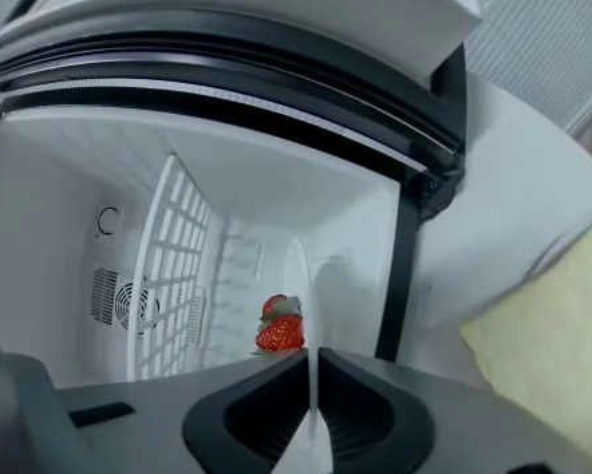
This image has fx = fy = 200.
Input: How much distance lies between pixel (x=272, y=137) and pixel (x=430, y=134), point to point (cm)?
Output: 10.1
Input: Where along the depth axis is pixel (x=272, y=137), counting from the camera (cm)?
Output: 12.9
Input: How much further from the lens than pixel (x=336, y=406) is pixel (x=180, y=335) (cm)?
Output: 16.0
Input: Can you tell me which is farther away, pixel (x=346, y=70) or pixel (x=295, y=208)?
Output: pixel (x=295, y=208)
